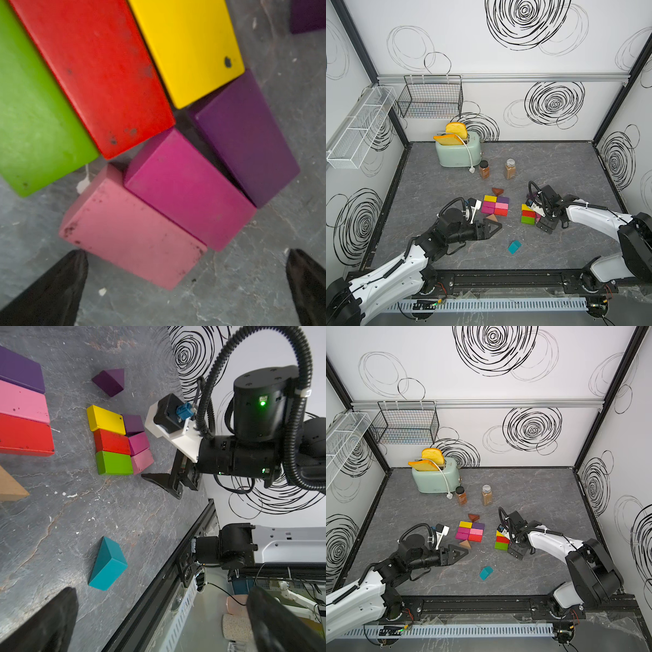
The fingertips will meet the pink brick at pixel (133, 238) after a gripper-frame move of 0.9 in to the left, 0.5 in up and 0.0 in back.
